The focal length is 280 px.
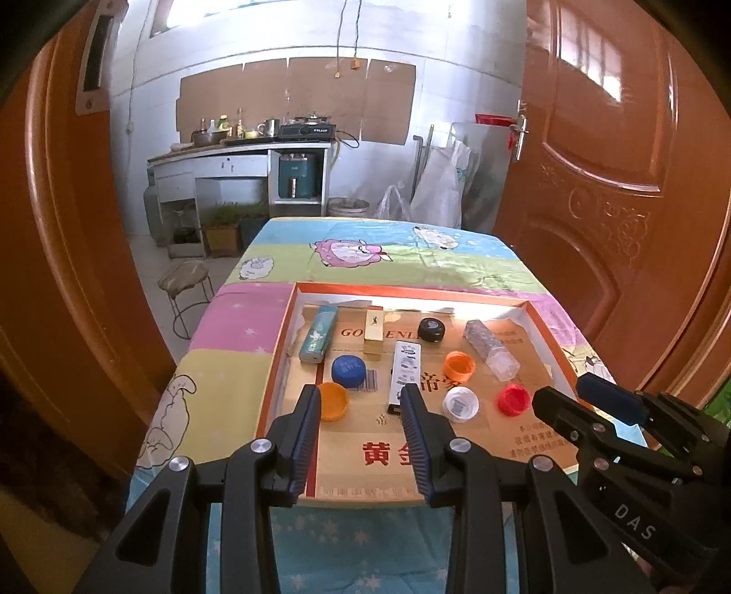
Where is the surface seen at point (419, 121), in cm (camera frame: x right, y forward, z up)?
(40.6, 162.5, 143.0)

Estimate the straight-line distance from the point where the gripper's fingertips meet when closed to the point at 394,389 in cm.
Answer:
9.9

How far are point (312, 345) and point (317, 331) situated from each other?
0.071ft

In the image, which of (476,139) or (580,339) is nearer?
(580,339)

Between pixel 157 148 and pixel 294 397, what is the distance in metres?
2.58

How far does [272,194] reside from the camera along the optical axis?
4.962ft

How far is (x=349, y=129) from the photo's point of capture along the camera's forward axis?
1646 mm

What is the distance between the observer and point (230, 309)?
31.0cm

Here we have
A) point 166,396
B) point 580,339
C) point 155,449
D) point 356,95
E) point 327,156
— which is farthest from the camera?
point 356,95

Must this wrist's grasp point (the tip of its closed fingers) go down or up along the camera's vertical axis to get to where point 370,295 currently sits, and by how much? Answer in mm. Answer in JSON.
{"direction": "up", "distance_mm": 62}

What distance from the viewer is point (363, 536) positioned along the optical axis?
147 millimetres

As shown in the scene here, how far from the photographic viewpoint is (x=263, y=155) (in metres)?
1.30

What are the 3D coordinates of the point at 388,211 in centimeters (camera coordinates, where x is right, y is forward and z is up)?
(11.9, 125.1, 50.8)

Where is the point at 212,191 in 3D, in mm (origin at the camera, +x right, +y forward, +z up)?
(-1025, 1562, 870)

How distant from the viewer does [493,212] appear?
1365 millimetres

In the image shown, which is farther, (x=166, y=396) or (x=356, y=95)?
(x=356, y=95)

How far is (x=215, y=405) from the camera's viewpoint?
210 millimetres

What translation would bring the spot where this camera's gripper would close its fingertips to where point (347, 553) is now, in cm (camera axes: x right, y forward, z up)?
(-1.0, 0.6, -11.8)

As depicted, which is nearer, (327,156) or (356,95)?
(327,156)

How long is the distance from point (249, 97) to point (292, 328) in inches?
82.60

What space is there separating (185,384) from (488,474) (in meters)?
0.25

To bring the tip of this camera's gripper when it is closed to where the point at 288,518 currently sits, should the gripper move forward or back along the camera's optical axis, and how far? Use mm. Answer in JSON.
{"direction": "forward", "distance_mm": 21}

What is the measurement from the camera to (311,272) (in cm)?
39.4

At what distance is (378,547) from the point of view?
141 millimetres

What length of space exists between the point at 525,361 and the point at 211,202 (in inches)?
78.37

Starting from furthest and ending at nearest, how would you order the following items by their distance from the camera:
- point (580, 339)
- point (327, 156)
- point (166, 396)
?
point (327, 156)
point (580, 339)
point (166, 396)
